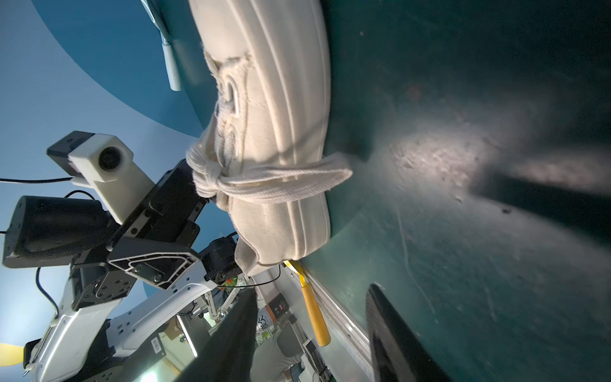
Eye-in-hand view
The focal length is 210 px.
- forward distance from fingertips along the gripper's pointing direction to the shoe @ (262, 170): 6.0 cm
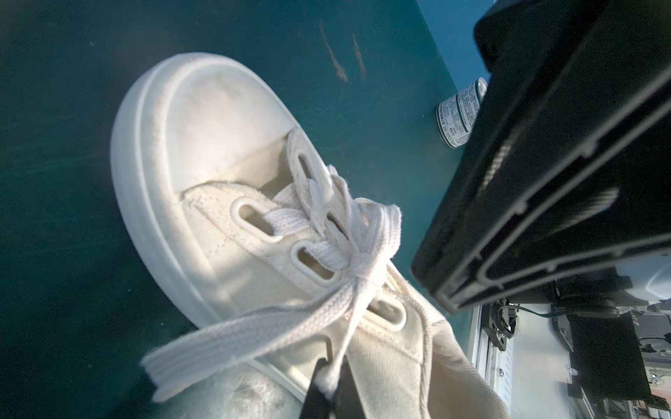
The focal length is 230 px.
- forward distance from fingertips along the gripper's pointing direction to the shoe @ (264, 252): 2.2 cm
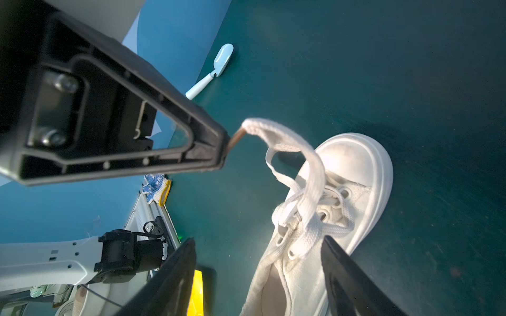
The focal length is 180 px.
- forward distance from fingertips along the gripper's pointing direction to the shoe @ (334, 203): 7.4 cm
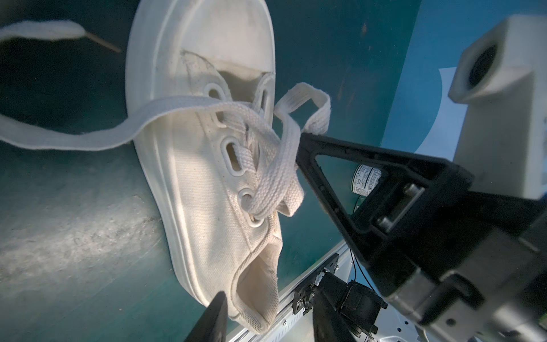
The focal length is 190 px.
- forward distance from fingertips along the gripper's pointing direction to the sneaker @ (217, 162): 4.9 cm
